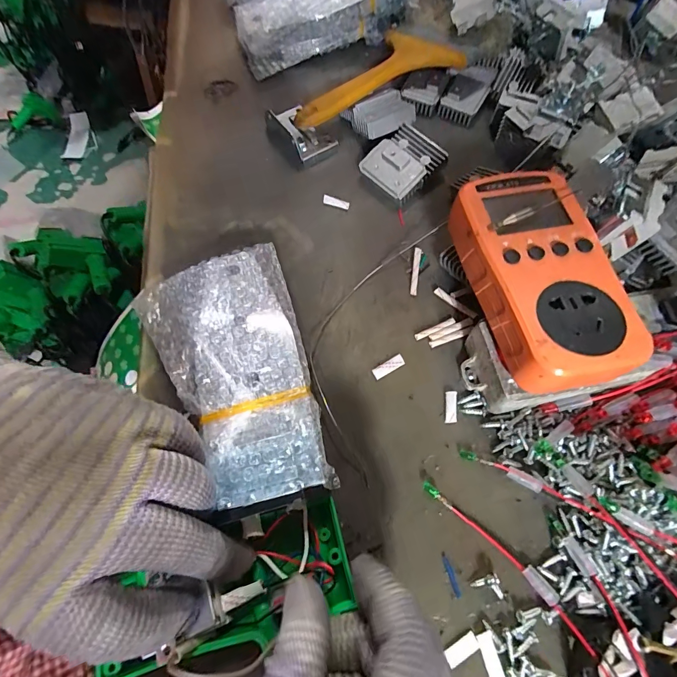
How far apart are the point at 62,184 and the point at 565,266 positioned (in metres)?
1.504

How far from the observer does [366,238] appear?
29.2cm

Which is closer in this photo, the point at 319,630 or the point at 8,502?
the point at 8,502

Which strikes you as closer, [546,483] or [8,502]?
[8,502]

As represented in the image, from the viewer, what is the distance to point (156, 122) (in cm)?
33.6

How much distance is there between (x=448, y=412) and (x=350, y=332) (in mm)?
81

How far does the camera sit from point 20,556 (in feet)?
0.402

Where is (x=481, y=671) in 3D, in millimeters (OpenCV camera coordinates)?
(71, 164, 188)

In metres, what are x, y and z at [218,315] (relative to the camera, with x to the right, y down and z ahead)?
(-0.071, -0.014, 0.226)

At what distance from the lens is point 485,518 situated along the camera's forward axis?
0.715 ft

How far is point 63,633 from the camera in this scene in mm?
123

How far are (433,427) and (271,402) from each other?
0.331ft

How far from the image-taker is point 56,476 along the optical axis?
13.1 cm

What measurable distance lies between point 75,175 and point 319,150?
129.3cm

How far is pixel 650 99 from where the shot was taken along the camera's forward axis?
0.285m

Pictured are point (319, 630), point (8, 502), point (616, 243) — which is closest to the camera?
point (8, 502)

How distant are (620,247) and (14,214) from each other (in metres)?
1.580

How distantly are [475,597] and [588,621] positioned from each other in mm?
56

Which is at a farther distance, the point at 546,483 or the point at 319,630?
the point at 546,483

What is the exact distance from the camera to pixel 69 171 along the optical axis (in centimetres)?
123.4

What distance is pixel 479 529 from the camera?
214 millimetres

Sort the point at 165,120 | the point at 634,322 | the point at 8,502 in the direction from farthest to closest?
1. the point at 165,120
2. the point at 634,322
3. the point at 8,502

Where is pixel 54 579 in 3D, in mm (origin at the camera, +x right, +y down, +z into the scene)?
(-93, 79, 125)
